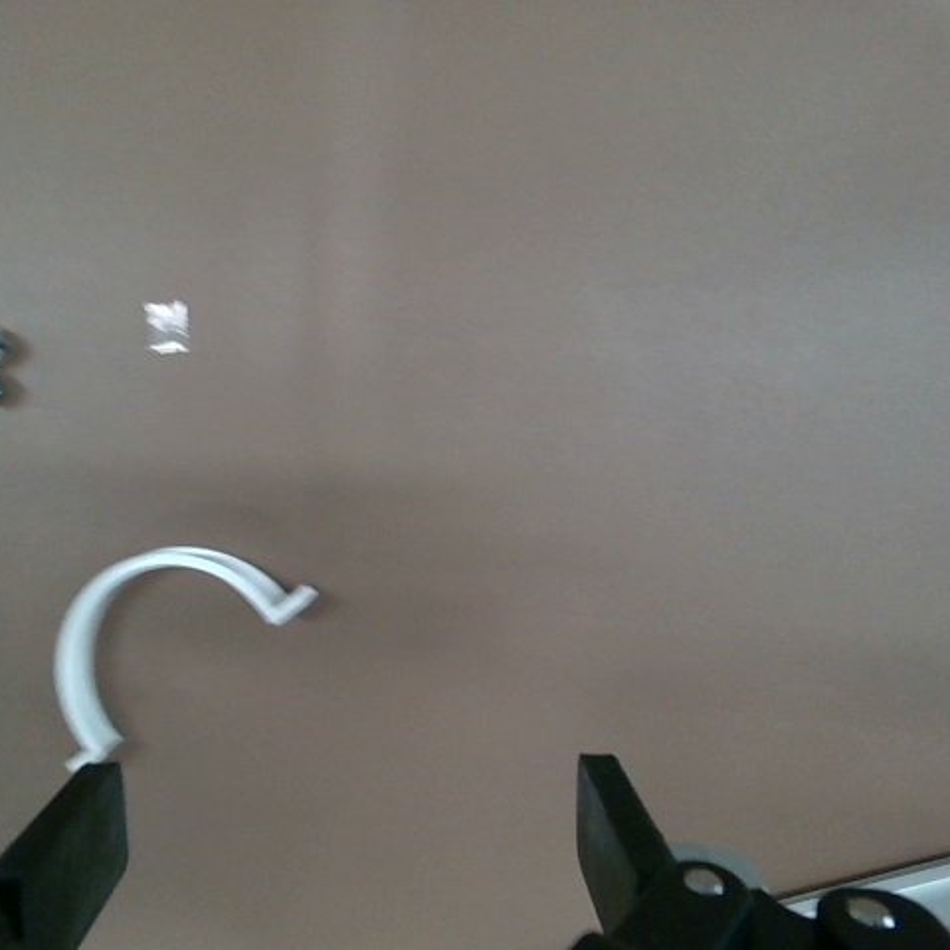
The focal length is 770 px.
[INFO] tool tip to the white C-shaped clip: 391 mm
